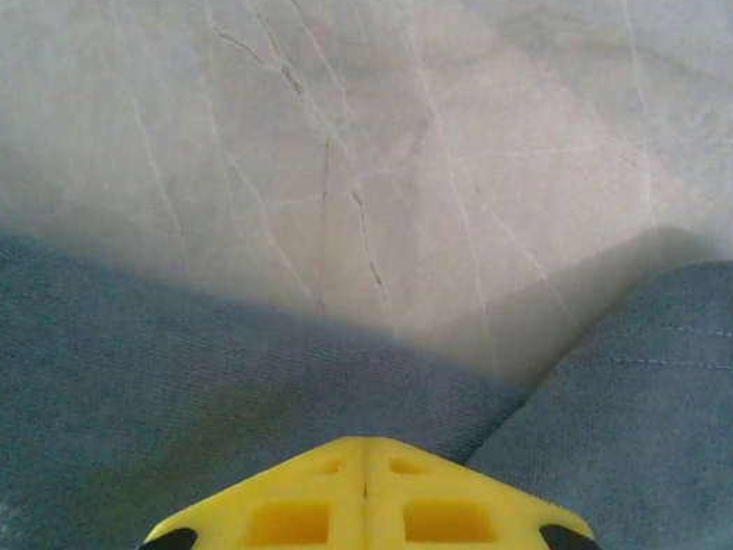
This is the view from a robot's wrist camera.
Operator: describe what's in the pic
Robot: A yellow gripper tip at the bottom edge points toward blue-grey fabric with a stitched edge, lying on a pale veined stone-like surface.
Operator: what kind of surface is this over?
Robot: pale, veined, marble-like surface
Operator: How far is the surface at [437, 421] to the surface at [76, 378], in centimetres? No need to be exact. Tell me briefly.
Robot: About 7 centimeters apart.
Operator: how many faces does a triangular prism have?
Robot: five
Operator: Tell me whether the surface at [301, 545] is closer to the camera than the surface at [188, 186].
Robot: Yep
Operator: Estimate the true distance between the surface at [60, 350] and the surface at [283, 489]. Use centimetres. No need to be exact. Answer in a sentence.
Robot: My estimate is 5 centimeters.
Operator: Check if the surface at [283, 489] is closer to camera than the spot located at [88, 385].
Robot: Yep
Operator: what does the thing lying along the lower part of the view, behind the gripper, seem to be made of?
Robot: It looks like a soft woven or knitted fabric.
